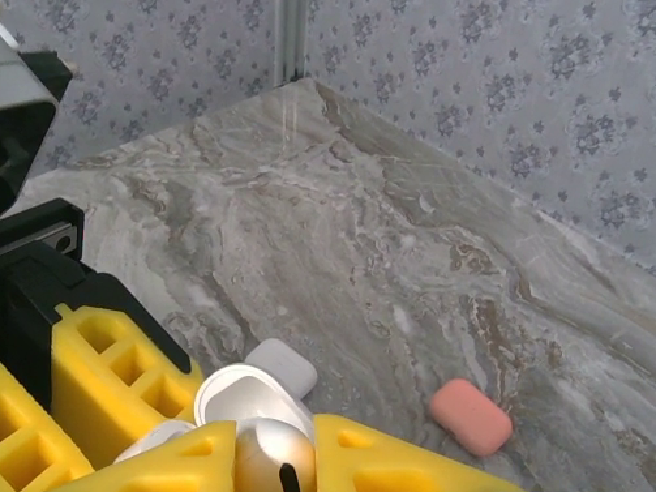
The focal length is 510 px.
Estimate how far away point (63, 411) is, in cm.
14.3
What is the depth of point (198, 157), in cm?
67.5
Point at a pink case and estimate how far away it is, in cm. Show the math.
Position in the image: (470, 415)
Edges: (454, 435), (488, 398)
Size in pixels = sqrt((488 - 454)^2 + (435 - 398)^2) = 50 px
Physical size: about 4.1 cm
Distance = focal length * physical size / size in pixels = 510 * 4.1 / 50 = 41.8 cm
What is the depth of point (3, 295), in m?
0.142
